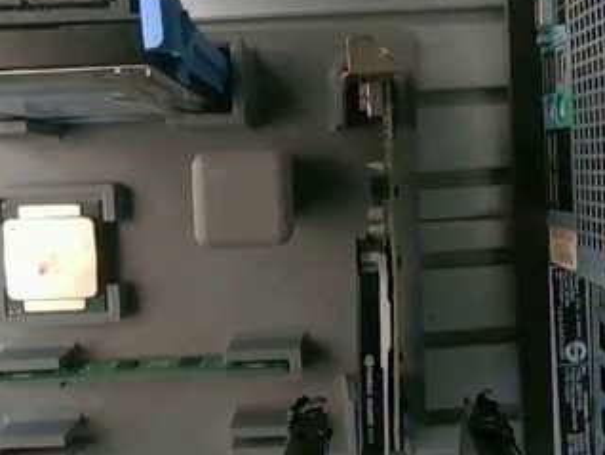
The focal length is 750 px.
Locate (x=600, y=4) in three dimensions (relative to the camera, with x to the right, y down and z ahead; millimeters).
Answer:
(110, -82, 266)

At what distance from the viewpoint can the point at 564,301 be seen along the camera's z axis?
350 millimetres

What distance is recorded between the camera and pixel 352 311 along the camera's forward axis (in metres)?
0.368

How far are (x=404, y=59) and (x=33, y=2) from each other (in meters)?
0.191

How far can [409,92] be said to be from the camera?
35.8 centimetres

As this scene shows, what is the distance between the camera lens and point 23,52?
0.704ft

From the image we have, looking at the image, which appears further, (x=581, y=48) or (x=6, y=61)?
(x=581, y=48)

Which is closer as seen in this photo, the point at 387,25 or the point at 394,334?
the point at 394,334

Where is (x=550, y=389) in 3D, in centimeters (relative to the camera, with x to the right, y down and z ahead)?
(12.1, 7.9, 35.7)

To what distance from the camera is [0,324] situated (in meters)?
0.369

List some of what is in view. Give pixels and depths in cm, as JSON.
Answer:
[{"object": "tray", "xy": [164, 305], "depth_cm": 37.0}, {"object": "gpu", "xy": [375, 313], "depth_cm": 29.1}]

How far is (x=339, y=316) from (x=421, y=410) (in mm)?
63

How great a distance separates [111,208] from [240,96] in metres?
0.086

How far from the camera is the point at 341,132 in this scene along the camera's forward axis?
361 millimetres

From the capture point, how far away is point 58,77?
221 mm

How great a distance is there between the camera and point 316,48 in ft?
1.178

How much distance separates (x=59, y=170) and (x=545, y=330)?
0.245 meters

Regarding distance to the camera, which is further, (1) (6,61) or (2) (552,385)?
(2) (552,385)
